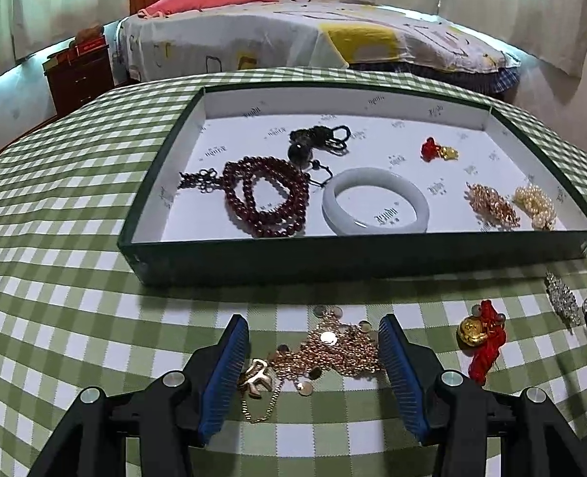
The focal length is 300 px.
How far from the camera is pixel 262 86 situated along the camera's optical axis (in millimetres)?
267

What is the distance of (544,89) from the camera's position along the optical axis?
3.383 ft

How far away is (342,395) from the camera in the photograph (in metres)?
0.112

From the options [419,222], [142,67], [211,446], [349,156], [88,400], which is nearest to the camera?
[88,400]

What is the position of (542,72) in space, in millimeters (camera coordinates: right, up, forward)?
(1321, 928, 991)

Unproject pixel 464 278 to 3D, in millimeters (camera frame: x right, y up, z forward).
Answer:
(100, -23, 153)

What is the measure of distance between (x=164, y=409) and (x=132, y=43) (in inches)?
75.88

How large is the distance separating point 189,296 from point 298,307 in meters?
0.056

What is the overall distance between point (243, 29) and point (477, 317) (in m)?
0.740

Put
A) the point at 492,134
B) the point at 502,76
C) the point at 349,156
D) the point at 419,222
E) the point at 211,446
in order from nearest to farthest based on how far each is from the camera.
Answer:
1. the point at 211,446
2. the point at 419,222
3. the point at 349,156
4. the point at 492,134
5. the point at 502,76

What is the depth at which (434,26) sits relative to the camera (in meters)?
1.014

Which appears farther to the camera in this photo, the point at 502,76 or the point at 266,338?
the point at 502,76

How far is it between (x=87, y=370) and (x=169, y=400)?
0.087m

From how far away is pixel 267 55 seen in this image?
55.8 cm

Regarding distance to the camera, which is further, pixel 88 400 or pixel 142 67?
pixel 142 67

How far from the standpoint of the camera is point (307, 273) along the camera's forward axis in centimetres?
14.3

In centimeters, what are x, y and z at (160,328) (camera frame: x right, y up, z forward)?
(-6.7, -4.4, 13.2)

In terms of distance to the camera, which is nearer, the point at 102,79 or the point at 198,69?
the point at 198,69

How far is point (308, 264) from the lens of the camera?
0.136m

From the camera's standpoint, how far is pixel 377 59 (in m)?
0.537

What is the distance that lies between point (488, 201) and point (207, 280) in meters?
0.200

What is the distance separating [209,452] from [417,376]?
8.6 centimetres

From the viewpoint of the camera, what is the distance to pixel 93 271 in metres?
0.154
